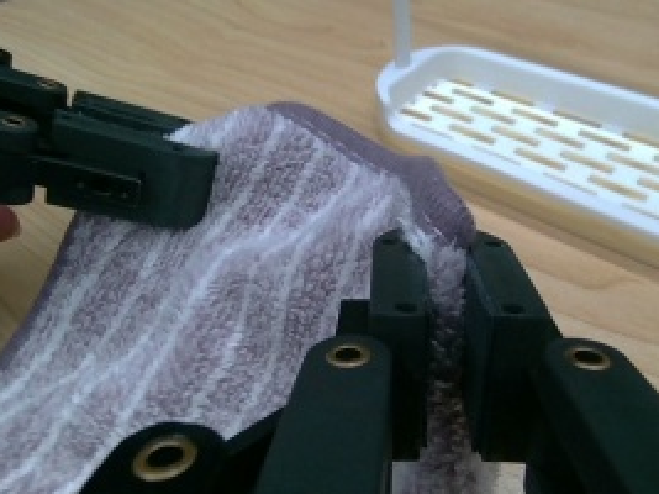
I want to know how far the rack at pixel (598, 149) is from the camera. (Unit: centimeters) Just the number.
20.9

I want to know how far the towel at pixel (240, 292) is from the camera. (Unit: centimeters) Just the number.
13.3

I want to know how far the surface at (248, 351) is from the camera. (Unit: centimeters) Just the number.
12.7

I want to know how far the surface at (166, 198) is from the camera. (Unit: centimeters) Just the number.
13.2

I want to know how far the surface at (267, 300) is from the camera. (Unit: centimeters) Just the number.
12.8

I want to know how far the surface at (119, 82) is from the camera. (Unit: centimeters) Just the number.
32.4

From where this photo was taken, how far away is the surface at (252, 223) in centimeters? Just the number.
14.1

